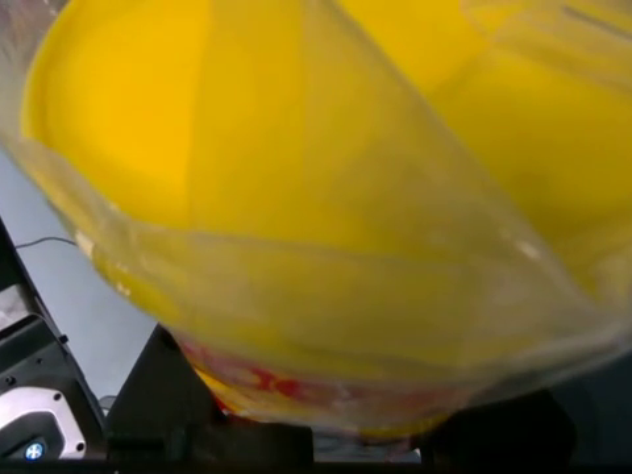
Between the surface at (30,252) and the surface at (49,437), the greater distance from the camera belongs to the surface at (30,252).
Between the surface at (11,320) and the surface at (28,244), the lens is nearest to the surface at (11,320).
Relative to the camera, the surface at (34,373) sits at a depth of 457 mm.
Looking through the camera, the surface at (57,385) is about 450 mm away.
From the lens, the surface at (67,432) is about 419 mm away.
